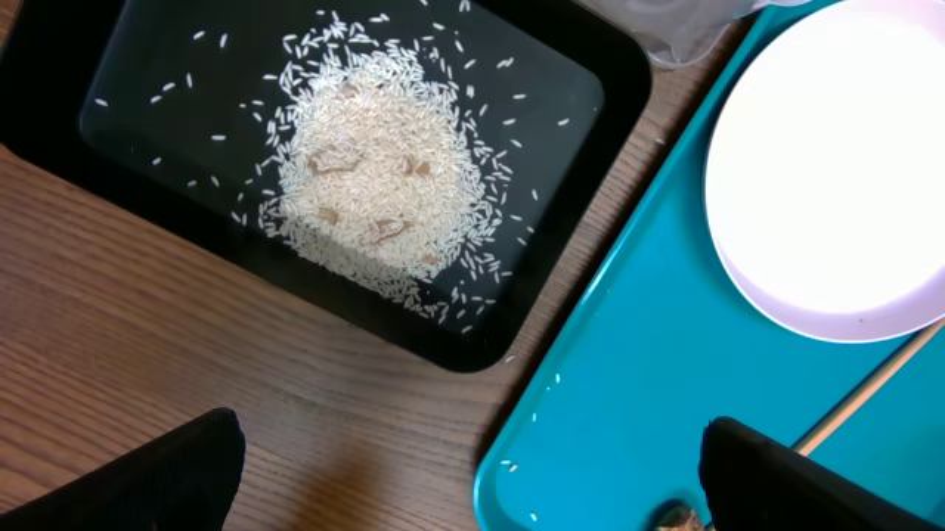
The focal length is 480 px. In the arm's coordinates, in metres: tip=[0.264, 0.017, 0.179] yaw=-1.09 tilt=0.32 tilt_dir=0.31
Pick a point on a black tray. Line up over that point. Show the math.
Black tray: at (67, 52)
Spot straight below the gripper: (454, 280)
Error right in the picture ≈ -0.193 m
Error up in the picture ≈ 0.117 m
Picture right, in the arm's axes = (cos(yaw), sin(yaw)) = (cos(-1.09), sin(-1.09)) = (0.462, -0.887)
Picture up, in the arm's axes = (-sin(yaw), cos(yaw)) = (0.887, 0.462)
Move = error right × picture right + error up × picture up = -0.193 × (0.462, -0.887) + 0.117 × (0.887, 0.462) = (0.015, 0.225) m
Goal = tip + move = (0.264, 0.017) + (0.015, 0.225) = (0.279, 0.242) m
Length of the move = √(0.015² + 0.225²) = 0.225 m
Lined up to begin with (within 0.02 m)? 0.225 ≥ 0.02, so no
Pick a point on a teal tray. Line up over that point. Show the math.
Teal tray: at (668, 359)
Spot straight below the gripper: (454, 280)
Error right in the picture ≈ 0.130 m
Error up in the picture ≈ -0.049 m
Picture right, in the arm's axes = (cos(yaw), sin(yaw)) = (cos(-1.09), sin(-1.09)) = (0.462, -0.887)
Picture up, in the arm's axes = (-sin(yaw), cos(yaw)) = (0.887, 0.462)
Move = error right × picture right + error up × picture up = 0.130 × (0.462, -0.887) + (-0.049) × (0.887, 0.462) = (0.017, -0.138) m
Goal = tip + move = (0.264, 0.017) + (0.017, -0.138) = (0.281, -0.121) m
Length of the move = √(0.017² + (-0.138)²) = 0.139 m
Lined up to begin with (within 0.02 m)? 0.139 ≥ 0.02, so no
